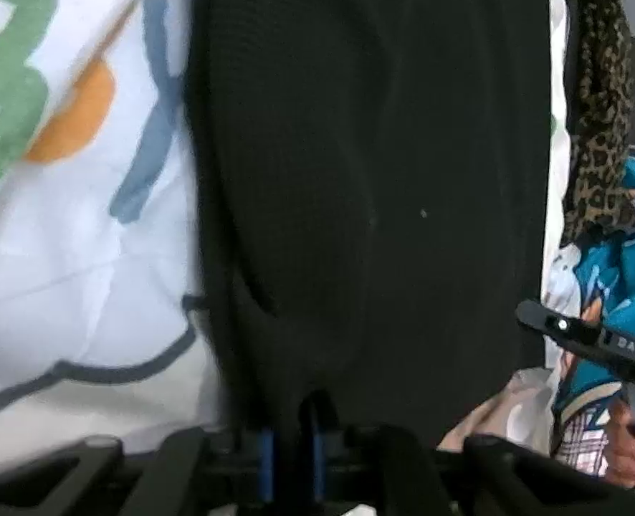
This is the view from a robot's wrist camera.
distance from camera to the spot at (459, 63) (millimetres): 238
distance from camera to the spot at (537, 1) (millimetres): 355
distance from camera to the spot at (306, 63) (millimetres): 139
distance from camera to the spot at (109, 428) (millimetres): 105
